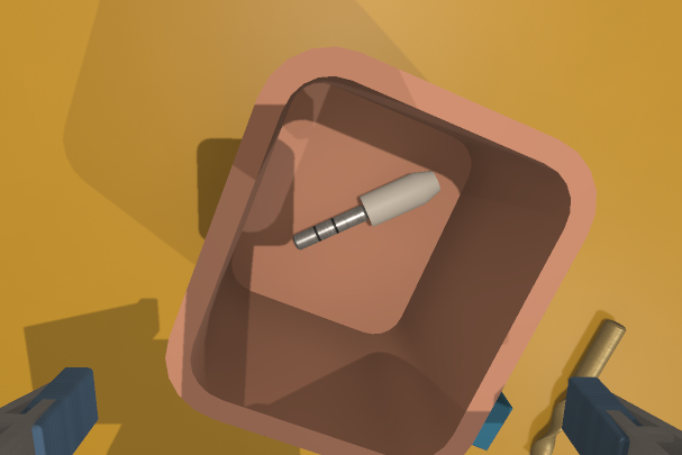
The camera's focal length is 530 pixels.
Question: Please say if the bin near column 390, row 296 is on the left or right of the tool.
Answer: right

Question: Next target the plug: what gripper-frame move gets the fingertips there? Round it.
Answer: right 0.02m, up 0.03m, forward 0.09m

Question: What is the vertical displacement of pixel column 615, row 51 from the gripper axis in the end effector's frame? Round it.
Answer: up 0.08m

